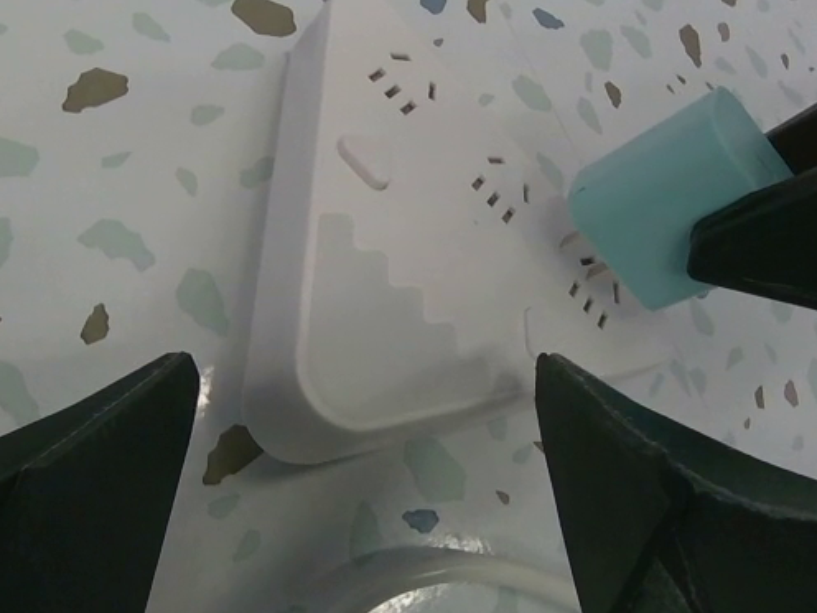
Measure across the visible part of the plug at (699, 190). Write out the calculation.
Real size: about 4.7 cm
Edge pixels: (604, 260), (768, 140)
Size in the image = sqrt((768 - 604)^2 + (260 - 140)^2) = 203 px
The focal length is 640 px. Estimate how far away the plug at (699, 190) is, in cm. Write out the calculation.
Distance from the camera = focal length * real size / size in the image = 640 * 4.7 / 203 = 14.8 cm
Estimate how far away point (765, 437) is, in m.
0.253
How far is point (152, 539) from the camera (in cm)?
11.9
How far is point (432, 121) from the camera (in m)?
0.183
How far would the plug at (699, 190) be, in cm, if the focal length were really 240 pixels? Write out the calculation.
Distance from the camera = focal length * real size / size in the image = 240 * 4.7 / 203 = 5.6 cm
